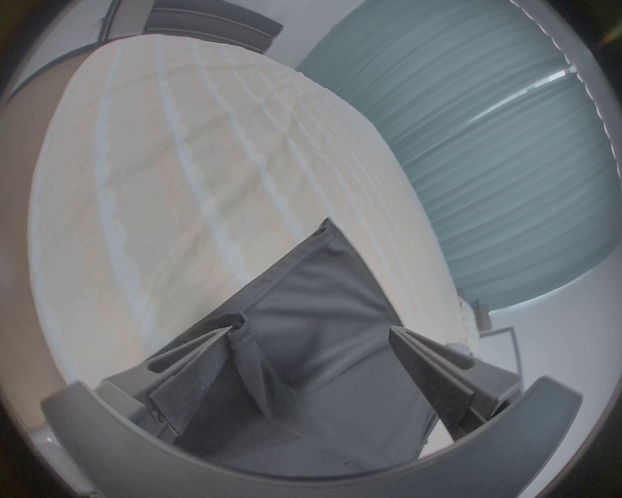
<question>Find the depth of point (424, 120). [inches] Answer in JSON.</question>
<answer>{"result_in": 39}</answer>
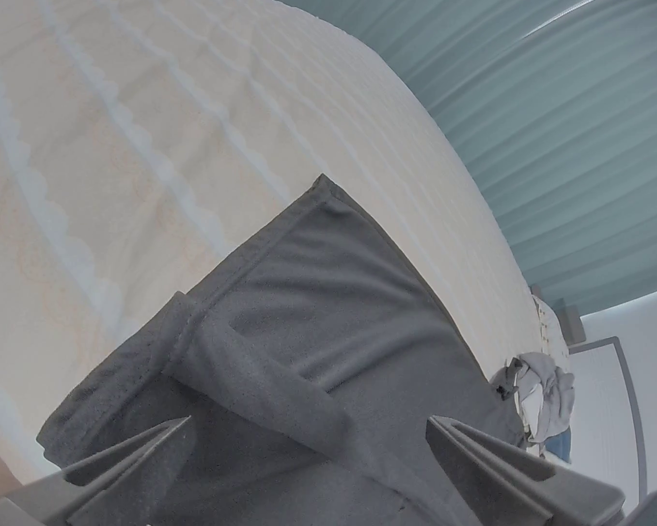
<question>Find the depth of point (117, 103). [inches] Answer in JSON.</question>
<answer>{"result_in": 5}</answer>
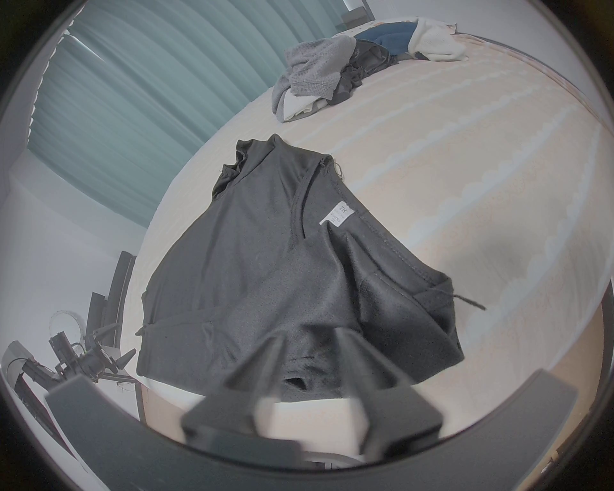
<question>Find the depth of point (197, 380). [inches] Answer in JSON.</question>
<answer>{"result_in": 6}</answer>
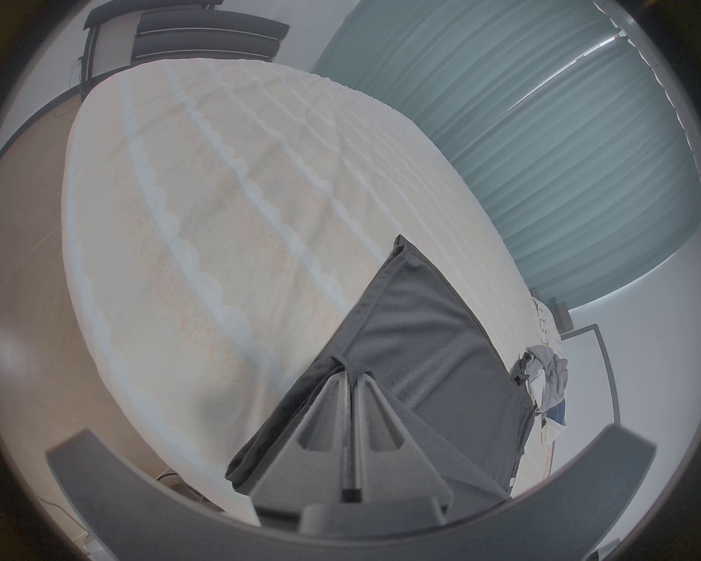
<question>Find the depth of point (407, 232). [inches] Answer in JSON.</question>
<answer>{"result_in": 11}</answer>
